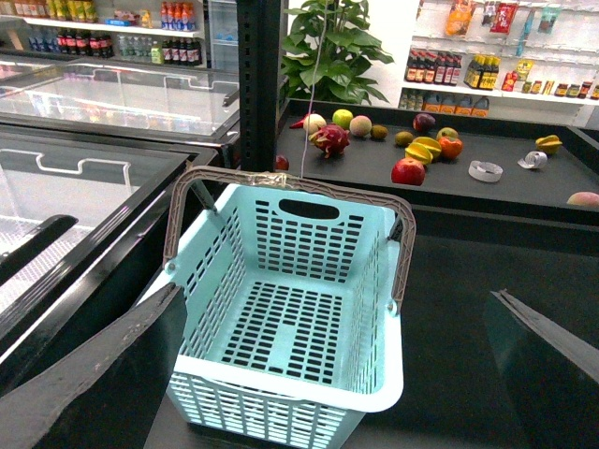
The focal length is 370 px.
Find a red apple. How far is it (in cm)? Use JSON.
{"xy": [408, 170], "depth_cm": 109.4}
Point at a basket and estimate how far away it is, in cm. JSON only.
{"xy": [292, 275], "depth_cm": 73.2}
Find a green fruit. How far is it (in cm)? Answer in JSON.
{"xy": [404, 137], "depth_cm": 141.9}
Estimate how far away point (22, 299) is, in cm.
46.4
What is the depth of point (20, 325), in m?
0.44
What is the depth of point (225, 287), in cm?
61.5
